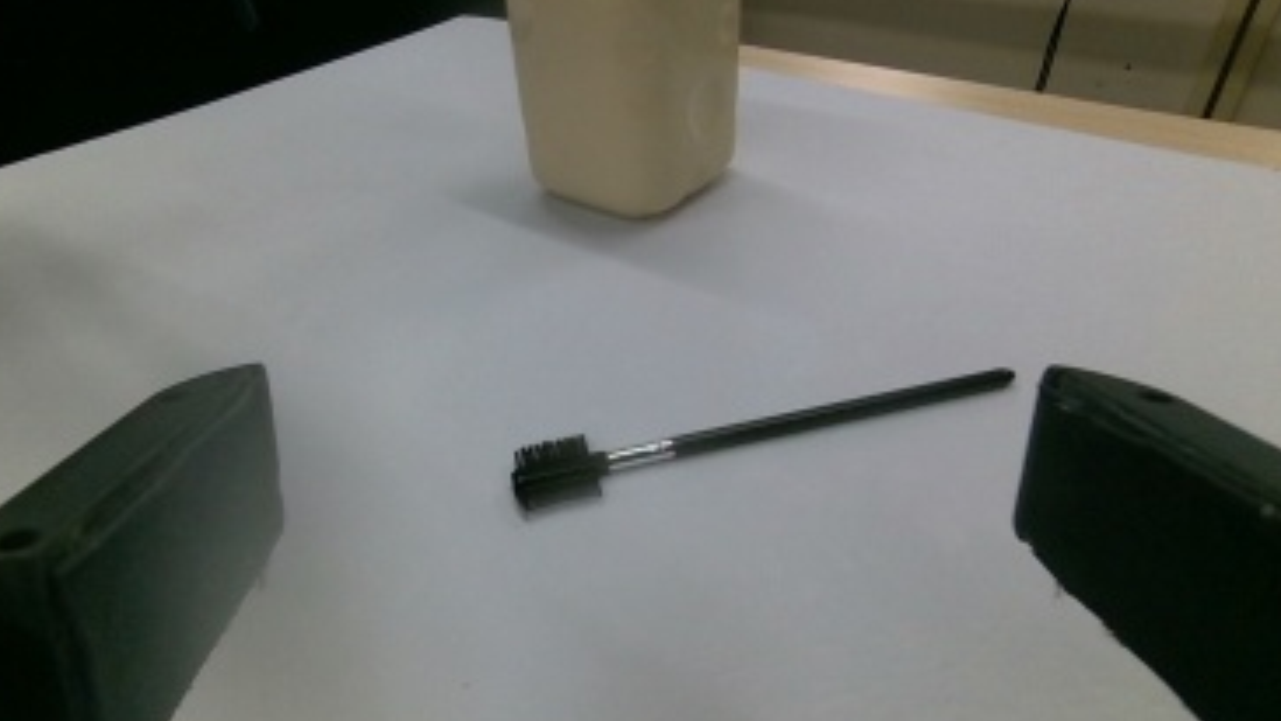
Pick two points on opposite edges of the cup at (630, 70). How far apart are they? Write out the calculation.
Actual size: about 9.8 cm
Endpoints: (516, 70), (736, 70)
Size in the image = 736 - 516 = 220 px
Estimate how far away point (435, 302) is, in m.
0.315
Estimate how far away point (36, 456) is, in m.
0.263
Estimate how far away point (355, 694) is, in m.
0.182
